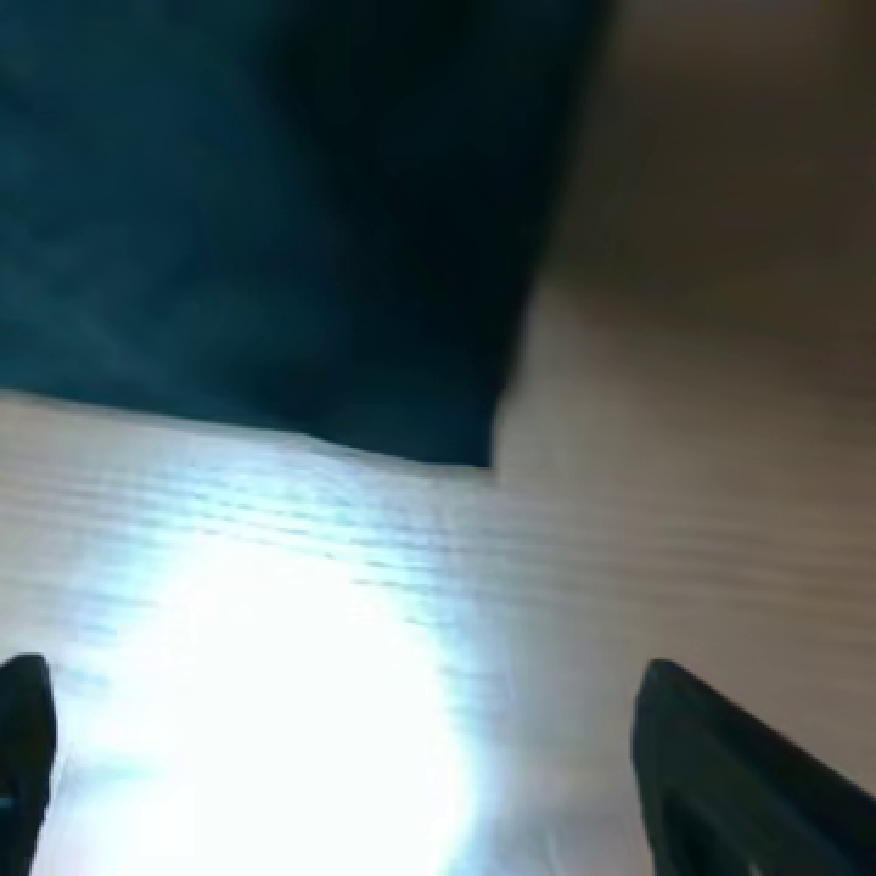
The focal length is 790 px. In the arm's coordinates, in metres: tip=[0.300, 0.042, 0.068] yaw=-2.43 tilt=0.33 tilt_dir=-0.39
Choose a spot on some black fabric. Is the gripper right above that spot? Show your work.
Black fabric: at (181, 208)
Spot straight below the gripper: (400, 543)
Error right in the picture ~ -0.047 m
Error up in the picture ~ 0.072 m
Picture right, in the arm's axes = (cos(yaw), sin(yaw)) = (cos(-2.43), sin(-2.43)) = (-0.757, -0.653)
Picture up, in the arm's axes = (-sin(yaw), cos(yaw)) = (0.653, -0.757)
Move = error right * picture right + error up * picture up = -0.047 * (-0.757, -0.653) + 0.072 * (0.653, -0.757) = (0.083, -0.024) m
Goal = tip + move = (0.300, 0.042) + (0.083, -0.024) = (0.383, 0.018) m
Distance to move = sqrt(0.083**2 + (-0.024)**2) = 0.086 m
Lined up (within 0.02 m)? 0.086 >= 0.02, so no
